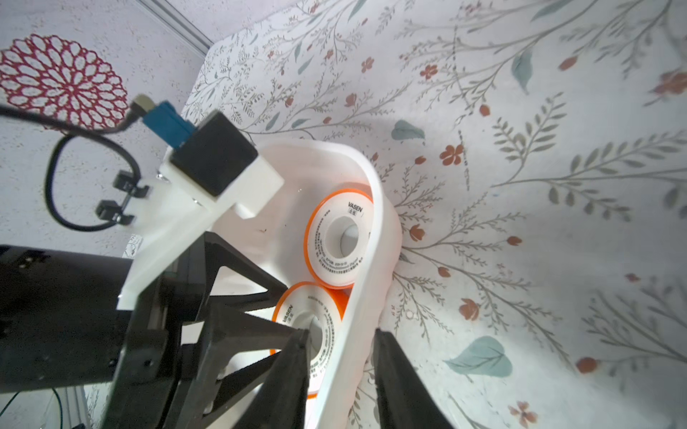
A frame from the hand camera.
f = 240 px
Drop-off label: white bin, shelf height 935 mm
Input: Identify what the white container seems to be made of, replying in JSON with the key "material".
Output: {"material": "plastic"}
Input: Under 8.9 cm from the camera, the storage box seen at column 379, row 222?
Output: No
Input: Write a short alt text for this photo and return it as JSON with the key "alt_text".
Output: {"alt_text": "A robot gripper reaches into a white bin holding orange-edged rolls with white labels, on a floral-patterned cloth."}
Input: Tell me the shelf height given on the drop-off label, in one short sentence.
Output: The shelf height on the label is 935 mm.
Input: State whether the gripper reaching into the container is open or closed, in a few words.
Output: It's open.
